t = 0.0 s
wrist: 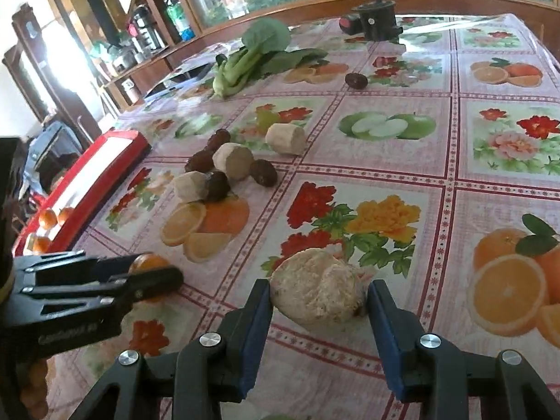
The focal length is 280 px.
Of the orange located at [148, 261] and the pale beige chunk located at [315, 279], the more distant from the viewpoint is the orange.
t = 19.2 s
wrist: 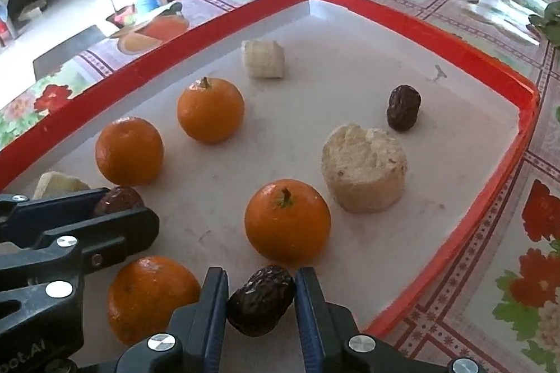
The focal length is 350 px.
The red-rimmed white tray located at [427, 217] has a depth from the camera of 0.142 m.
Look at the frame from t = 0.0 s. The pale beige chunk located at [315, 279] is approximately 0.037 m in width.
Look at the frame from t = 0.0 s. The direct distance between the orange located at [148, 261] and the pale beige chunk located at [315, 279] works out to 0.131 m.
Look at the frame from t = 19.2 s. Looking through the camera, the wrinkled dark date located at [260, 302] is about 0.110 m away.
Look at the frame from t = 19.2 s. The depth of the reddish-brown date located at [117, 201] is 0.138 m.
